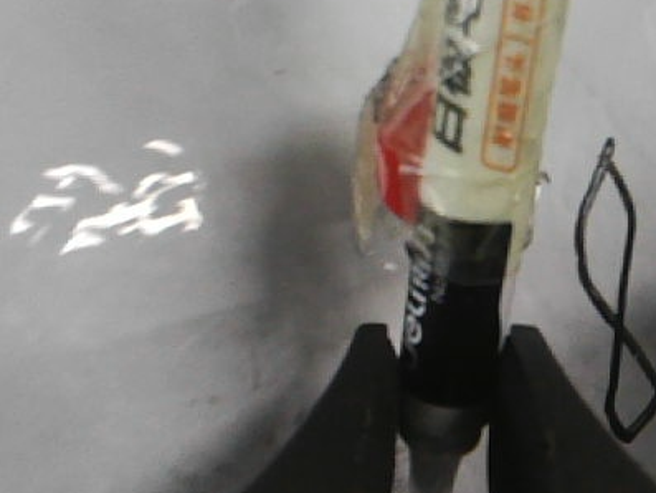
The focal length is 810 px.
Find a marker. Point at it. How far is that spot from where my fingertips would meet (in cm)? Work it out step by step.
Where the fingertips would meet: at (447, 386), depth ~ 11.6 cm
Marker: at (475, 121), depth ~ 9.5 cm
Ahead = object depth - fingertip depth = 9.5 - 11.6 = -2.1 cm
Right of the fingertips ~ 0.3 cm
Down from the fingertips ~ -3.7 cm
Total distance = sqrt(ahead**2 + right**2 + down**2) = sqrt((-2.1)**2 + 0.3**2 + (-3.7)**2) = 4.3 cm
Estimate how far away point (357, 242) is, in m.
0.135
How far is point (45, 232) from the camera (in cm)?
10.8
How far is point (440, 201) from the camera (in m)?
0.099
